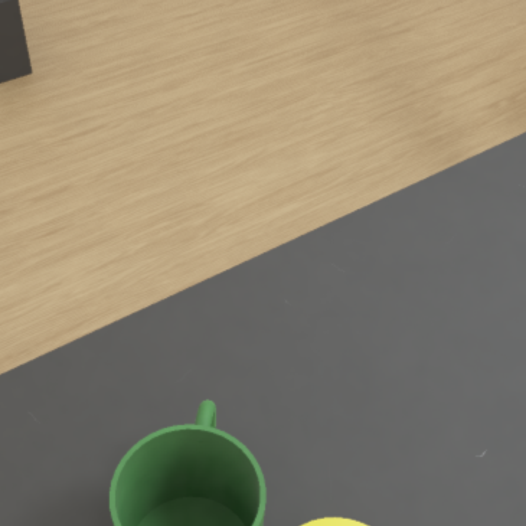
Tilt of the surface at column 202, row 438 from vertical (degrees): 0 deg
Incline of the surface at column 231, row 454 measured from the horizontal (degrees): 90 deg
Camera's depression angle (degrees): 46 deg
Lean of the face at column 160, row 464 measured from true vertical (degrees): 0 deg
